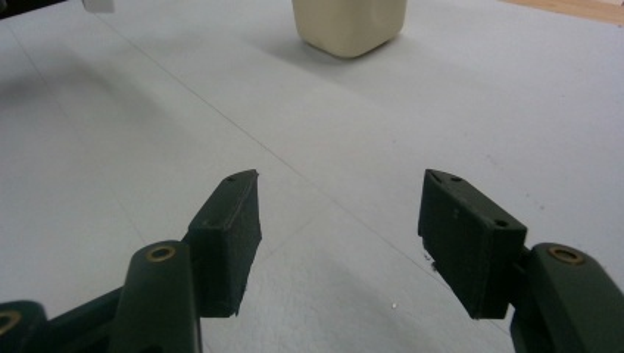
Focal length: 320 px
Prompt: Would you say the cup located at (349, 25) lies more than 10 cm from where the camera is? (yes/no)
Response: yes

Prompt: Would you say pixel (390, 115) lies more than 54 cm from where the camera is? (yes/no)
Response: no

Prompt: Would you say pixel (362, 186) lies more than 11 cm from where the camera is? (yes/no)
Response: yes

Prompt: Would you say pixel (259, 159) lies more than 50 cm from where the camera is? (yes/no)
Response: no

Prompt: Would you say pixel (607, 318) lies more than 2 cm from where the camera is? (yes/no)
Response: yes

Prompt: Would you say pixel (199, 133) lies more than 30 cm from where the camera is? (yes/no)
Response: no

